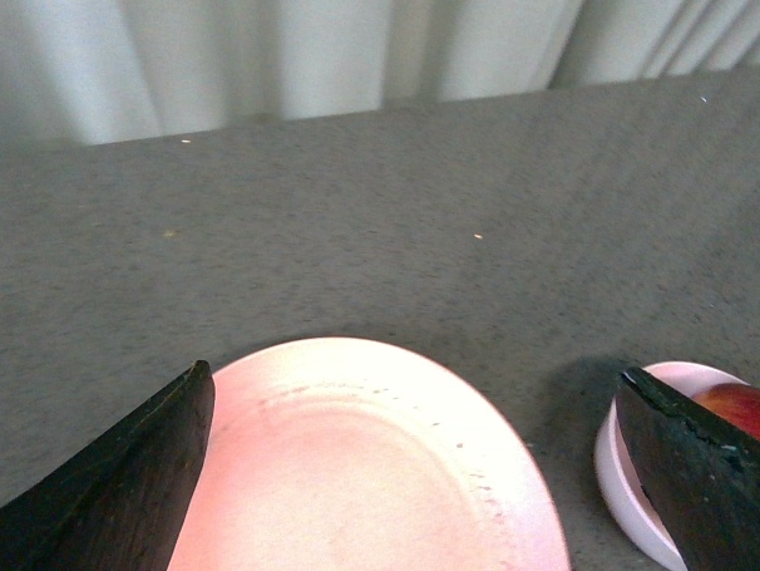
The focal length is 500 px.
how much do i slide the jaws over and up or down so they're lined up on the plate located at (358,457)
Roughly is fine.
1 centimeter to the left, 16 centimeters down

how far away is the plate located at (358,457) from the camera in this shot
Roughly is fine.
29 centimeters

